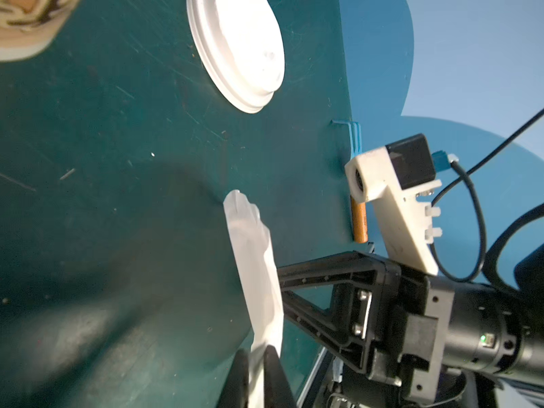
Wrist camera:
Range to the point at (191, 383), in mm?
126 mm

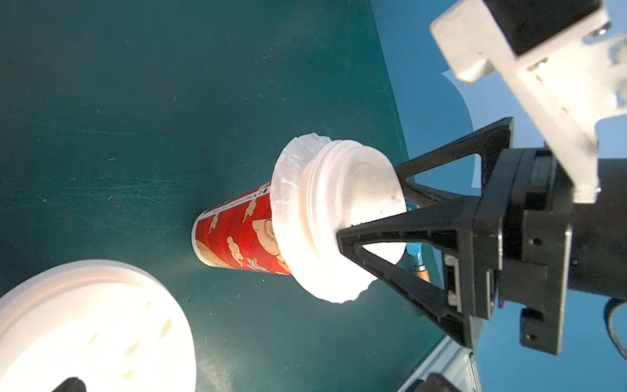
Range to the point at (440, 153), in mm?
242 mm

